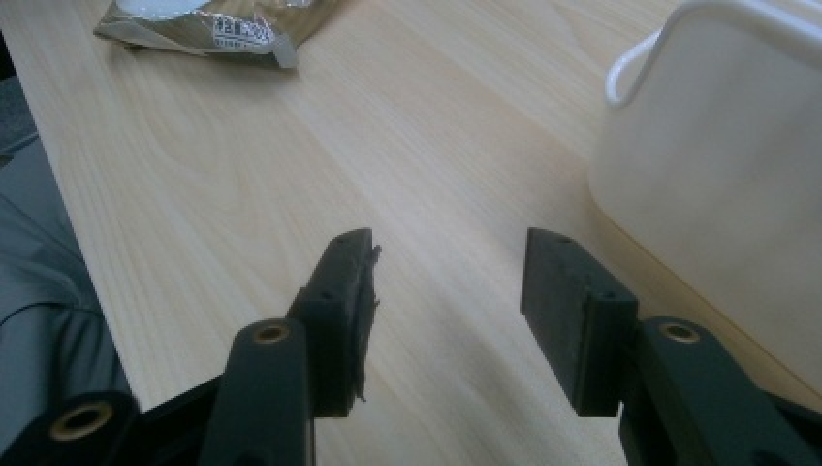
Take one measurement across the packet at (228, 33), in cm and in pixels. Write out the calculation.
Actual size ≈ 12.6 cm
Edge pixels: (95, 33), (309, 33)
Apparent size = 309 - 95 = 214 px
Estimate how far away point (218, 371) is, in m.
0.146
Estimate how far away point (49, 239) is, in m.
0.257
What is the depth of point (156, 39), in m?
0.229
